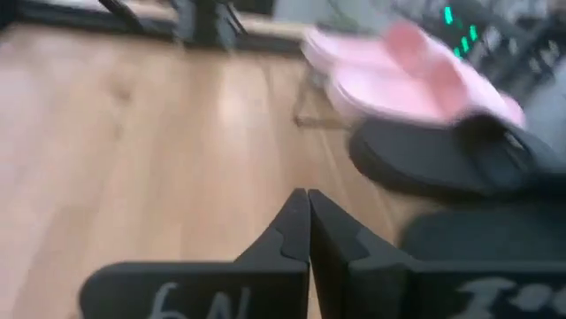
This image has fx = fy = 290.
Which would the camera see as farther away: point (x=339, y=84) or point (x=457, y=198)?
point (x=339, y=84)
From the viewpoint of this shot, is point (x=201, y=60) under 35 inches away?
yes
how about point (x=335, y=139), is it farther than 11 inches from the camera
yes
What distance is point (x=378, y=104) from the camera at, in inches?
around 11.3 inches
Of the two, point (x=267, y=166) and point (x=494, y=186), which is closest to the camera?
point (x=494, y=186)
